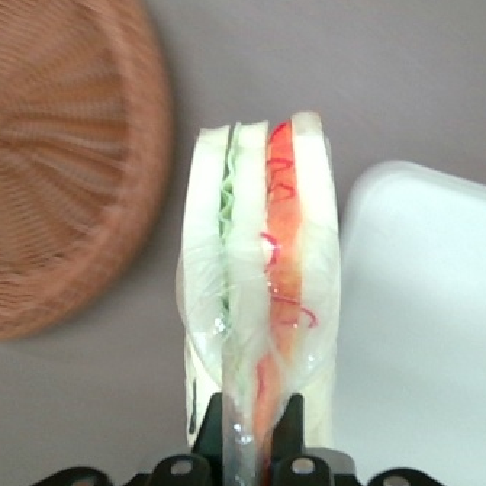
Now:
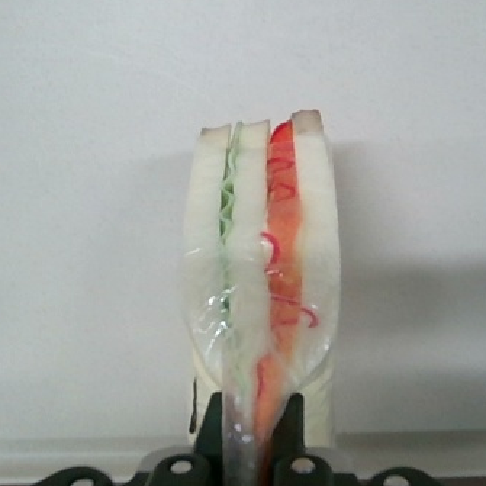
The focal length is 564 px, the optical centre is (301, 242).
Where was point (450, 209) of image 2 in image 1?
out of view
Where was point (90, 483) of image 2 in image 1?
on the gripper
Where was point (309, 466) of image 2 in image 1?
on the gripper
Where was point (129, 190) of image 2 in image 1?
out of view
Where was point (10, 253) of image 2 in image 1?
[408, 378]
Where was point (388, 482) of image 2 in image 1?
on the gripper
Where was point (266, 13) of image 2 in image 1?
out of view
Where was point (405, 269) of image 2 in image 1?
out of view
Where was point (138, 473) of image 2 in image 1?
on the gripper
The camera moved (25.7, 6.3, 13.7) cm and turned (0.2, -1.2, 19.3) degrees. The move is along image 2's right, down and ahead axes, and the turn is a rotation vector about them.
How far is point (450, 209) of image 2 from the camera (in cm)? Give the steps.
Same point in image 1: out of view, so can't triangulate
Depth by eye ~ 25.9 cm
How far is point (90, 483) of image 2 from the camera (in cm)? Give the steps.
Same point in image 1: it moves with the camera, so can't triangulate
Depth by eye ~ 10.9 cm
